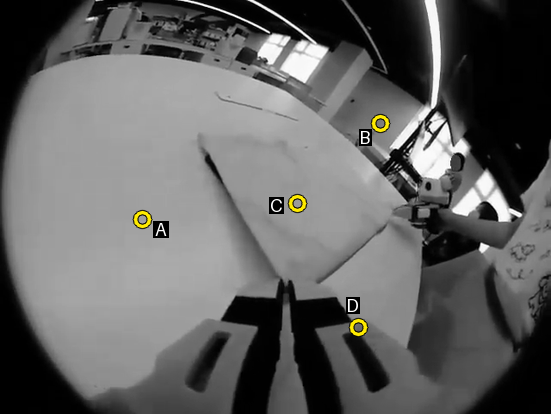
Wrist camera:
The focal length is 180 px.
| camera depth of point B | 407 cm. |
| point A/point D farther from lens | Point A. |
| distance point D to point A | 15 cm. |
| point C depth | 20 cm. |
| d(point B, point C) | 513 cm. |
